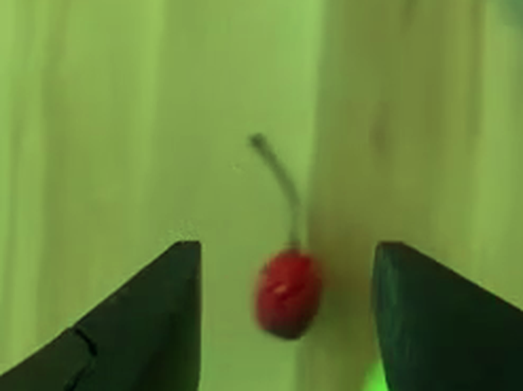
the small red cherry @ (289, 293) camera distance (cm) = 18
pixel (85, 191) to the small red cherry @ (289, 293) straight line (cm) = 6
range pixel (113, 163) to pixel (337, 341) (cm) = 8
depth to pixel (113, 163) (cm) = 19
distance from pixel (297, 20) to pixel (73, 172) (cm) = 8
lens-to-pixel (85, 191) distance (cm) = 19
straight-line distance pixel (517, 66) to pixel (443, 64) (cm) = 2
